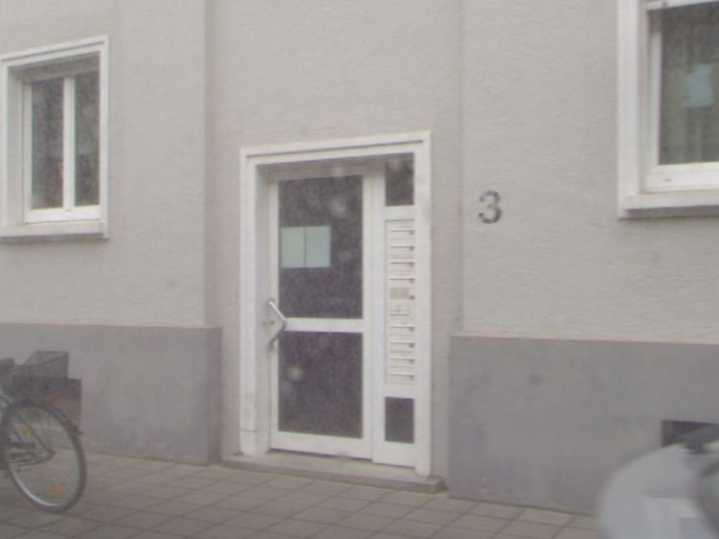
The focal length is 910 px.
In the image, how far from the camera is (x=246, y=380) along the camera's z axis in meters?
6.89

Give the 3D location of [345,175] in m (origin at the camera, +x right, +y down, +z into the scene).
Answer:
(-0.11, -0.67, 6.81)

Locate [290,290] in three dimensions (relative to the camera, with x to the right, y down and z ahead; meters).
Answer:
(-0.53, 0.16, 6.94)

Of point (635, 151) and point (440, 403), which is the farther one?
point (440, 403)

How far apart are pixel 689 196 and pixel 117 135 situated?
433 centimetres

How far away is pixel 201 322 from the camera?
6971mm

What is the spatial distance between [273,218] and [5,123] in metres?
2.79

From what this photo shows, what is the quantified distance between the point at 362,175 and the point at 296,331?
1251 mm

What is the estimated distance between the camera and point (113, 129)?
7.36 meters

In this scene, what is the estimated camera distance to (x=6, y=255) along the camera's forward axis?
7.93 meters

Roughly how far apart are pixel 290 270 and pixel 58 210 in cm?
237

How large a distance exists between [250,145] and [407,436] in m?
2.40

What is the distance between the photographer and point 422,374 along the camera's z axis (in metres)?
6.31

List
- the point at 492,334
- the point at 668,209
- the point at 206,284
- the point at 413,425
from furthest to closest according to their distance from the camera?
the point at 206,284, the point at 413,425, the point at 492,334, the point at 668,209

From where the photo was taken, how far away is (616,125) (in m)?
5.67

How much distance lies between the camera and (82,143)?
26.1ft

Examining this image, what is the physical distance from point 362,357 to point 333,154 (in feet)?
4.71

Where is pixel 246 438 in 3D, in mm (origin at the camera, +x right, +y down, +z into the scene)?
(-871, 1239, 6890)

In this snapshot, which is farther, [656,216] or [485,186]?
[485,186]

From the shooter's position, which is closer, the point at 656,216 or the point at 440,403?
the point at 656,216

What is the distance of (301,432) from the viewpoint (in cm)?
699

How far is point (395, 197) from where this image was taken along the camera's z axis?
259 inches

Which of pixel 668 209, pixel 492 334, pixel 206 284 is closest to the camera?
pixel 668 209
